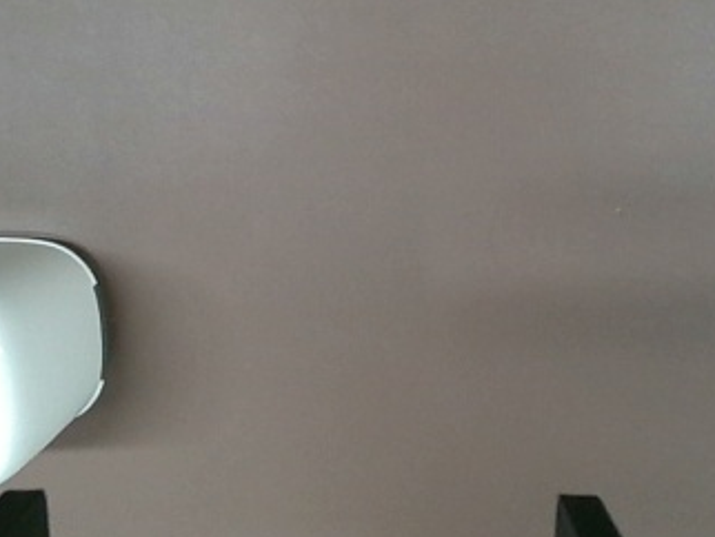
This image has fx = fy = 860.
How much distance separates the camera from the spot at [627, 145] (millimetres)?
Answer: 602
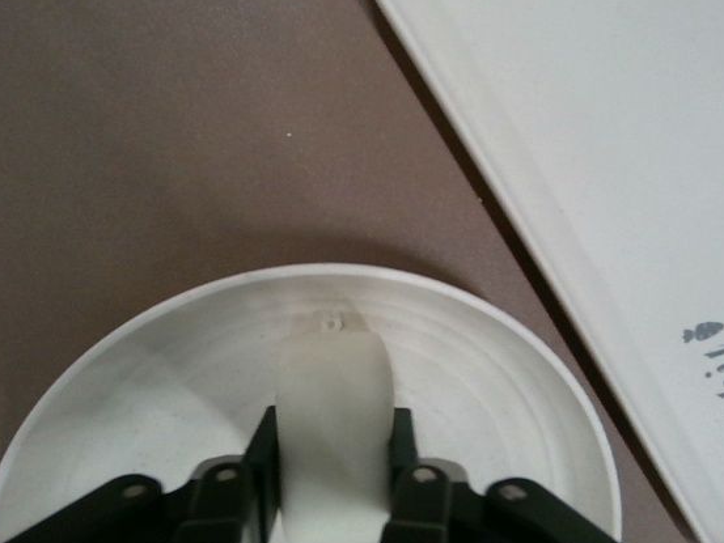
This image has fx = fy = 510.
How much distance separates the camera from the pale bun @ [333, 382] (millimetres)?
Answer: 137
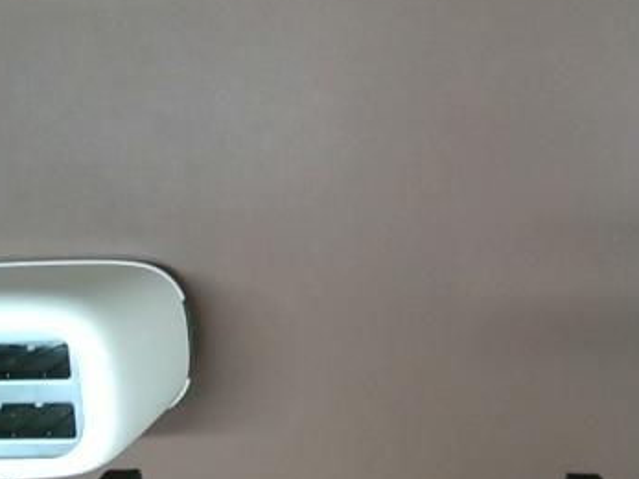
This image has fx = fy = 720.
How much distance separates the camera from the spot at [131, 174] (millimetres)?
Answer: 640
